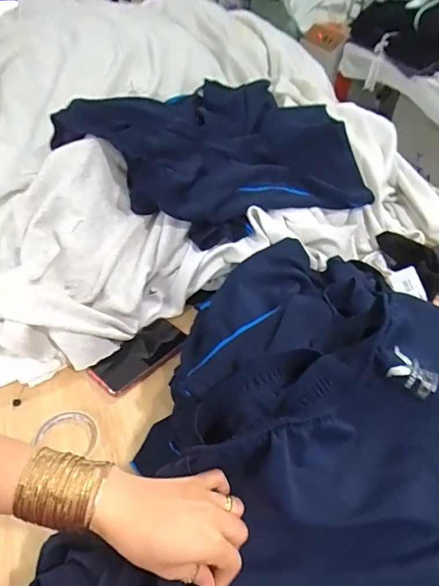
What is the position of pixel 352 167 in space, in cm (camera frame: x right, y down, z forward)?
(25.7, -24.3, 81.7)

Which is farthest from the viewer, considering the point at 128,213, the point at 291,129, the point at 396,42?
the point at 396,42

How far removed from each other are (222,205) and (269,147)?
0.174m

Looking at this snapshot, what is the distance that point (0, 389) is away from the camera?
0.648 meters

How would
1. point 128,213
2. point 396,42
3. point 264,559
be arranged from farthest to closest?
1. point 396,42
2. point 128,213
3. point 264,559

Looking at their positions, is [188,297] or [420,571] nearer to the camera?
[420,571]

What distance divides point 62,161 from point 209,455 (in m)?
0.545

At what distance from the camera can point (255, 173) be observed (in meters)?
0.774

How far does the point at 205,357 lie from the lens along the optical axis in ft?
1.706

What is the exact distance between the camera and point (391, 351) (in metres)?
0.430

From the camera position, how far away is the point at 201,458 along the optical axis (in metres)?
0.385

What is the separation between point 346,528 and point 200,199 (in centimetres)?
52.3

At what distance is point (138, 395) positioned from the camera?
0.652m

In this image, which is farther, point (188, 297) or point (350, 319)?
point (188, 297)

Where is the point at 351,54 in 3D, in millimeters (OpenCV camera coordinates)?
(661, -1188, 2110)

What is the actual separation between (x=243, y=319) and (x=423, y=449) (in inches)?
9.81

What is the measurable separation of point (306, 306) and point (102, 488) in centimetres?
32.5

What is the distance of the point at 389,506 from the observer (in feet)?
1.217

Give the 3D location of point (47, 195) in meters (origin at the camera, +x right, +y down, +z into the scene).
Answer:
(-0.282, -0.160, 0.694)

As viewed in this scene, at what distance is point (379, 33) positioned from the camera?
2.018 metres

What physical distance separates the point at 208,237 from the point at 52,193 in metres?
0.266

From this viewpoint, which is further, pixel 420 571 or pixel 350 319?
pixel 350 319

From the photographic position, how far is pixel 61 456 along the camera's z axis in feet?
1.081
